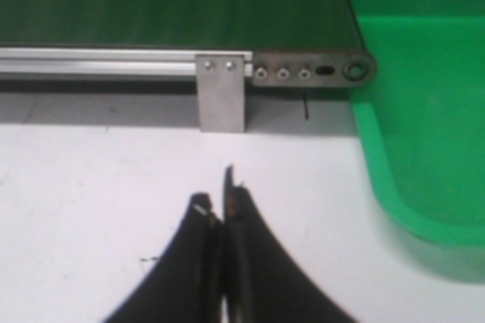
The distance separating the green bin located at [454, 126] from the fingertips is 0.309m.
